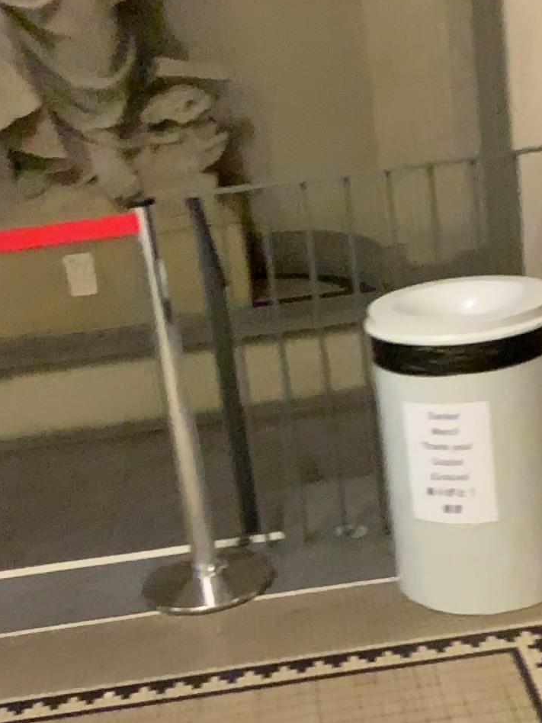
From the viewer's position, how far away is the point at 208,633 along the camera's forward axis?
2.94 m

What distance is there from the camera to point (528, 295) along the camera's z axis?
2.72 metres

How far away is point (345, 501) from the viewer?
3.50 meters

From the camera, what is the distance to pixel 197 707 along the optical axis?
2615 mm

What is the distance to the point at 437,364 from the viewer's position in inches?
105

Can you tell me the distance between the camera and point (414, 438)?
9.00ft

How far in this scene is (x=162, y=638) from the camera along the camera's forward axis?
9.68 ft

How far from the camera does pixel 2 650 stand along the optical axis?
3.00 meters

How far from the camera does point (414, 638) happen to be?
2.75 metres

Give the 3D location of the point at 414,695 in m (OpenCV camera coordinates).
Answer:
(0.31, 0.71, 2.53)
